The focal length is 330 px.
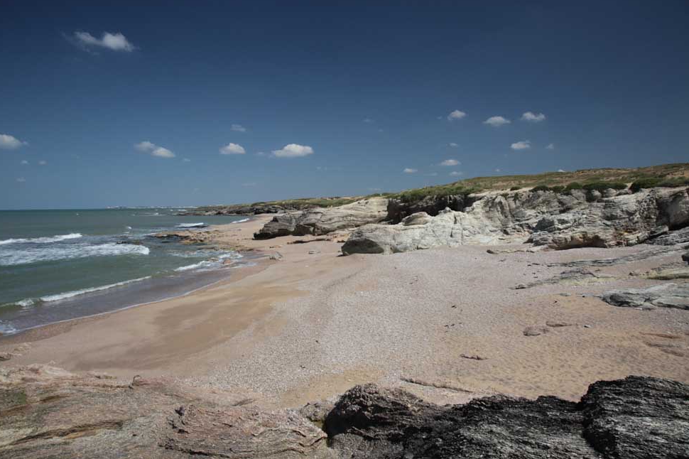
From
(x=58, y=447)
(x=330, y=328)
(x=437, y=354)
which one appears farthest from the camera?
(x=330, y=328)

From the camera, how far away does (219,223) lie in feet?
235

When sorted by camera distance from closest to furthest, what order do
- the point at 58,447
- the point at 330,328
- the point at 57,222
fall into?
the point at 58,447 < the point at 330,328 < the point at 57,222

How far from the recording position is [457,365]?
7419 millimetres

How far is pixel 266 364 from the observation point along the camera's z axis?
8505 millimetres

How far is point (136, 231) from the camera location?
51.6m

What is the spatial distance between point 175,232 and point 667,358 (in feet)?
155

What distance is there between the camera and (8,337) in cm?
1158

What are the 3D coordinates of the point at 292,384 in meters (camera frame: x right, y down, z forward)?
(-1.16, 3.46, 7.33)

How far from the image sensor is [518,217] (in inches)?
924

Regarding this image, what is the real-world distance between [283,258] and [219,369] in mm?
17661

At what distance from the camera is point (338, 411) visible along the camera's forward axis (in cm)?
482

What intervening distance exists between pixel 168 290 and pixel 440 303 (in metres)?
14.4

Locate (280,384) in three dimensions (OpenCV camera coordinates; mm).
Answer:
(-1432, 3488, 7425)

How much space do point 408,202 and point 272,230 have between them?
1572 cm

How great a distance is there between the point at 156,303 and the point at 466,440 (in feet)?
51.6

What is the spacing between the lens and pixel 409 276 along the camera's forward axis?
1550 centimetres

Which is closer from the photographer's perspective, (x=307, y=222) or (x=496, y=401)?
(x=496, y=401)

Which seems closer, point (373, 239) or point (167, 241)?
point (373, 239)

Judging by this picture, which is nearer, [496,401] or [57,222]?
[496,401]

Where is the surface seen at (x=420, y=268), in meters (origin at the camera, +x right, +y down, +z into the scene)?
(3.83, 1.99, 16.55)

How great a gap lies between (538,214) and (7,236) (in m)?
64.0

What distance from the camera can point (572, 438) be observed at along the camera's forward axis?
9.46ft
